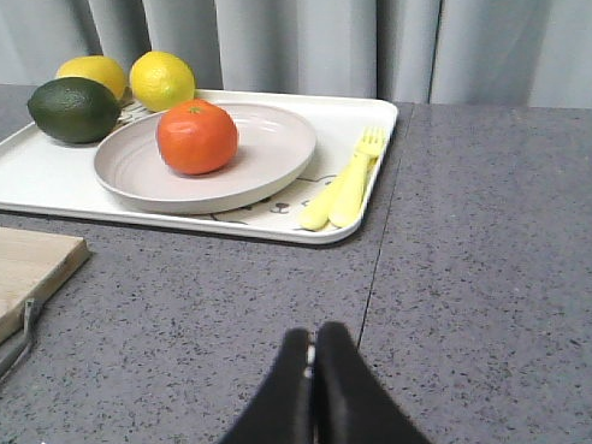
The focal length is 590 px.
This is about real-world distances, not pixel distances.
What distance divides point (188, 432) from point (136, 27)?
22.90 inches

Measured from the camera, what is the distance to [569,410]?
12.05 inches

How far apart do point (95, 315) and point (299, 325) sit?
0.437ft

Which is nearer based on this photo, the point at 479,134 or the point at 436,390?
the point at 436,390

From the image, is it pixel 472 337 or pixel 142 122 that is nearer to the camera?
pixel 472 337

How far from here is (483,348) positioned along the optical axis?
34.5 centimetres

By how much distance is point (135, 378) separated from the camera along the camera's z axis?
34.2 cm

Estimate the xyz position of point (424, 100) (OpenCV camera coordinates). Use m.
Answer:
(0.146, -0.138, 0.669)

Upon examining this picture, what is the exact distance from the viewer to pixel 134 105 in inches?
27.20

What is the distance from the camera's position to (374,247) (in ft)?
1.430

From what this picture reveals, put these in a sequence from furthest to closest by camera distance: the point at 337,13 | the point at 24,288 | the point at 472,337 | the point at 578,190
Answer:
1. the point at 337,13
2. the point at 578,190
3. the point at 24,288
4. the point at 472,337

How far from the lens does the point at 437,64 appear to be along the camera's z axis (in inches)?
25.44

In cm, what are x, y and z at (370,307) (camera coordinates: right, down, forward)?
(4.8, 5.5, 38.2)

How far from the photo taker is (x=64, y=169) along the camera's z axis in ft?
1.875

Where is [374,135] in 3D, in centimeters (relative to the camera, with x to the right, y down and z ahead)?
(7.6, -8.4, 56.7)

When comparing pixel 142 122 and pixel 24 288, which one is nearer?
pixel 24 288

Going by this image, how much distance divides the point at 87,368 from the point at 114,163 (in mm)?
246

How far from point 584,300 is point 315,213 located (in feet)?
0.645

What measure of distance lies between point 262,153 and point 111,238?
0.564 ft

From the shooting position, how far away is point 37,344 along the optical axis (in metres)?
0.371

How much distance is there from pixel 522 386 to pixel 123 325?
0.240 meters

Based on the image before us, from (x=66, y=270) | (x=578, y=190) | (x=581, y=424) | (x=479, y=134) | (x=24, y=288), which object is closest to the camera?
(x=581, y=424)

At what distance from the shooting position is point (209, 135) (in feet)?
1.665
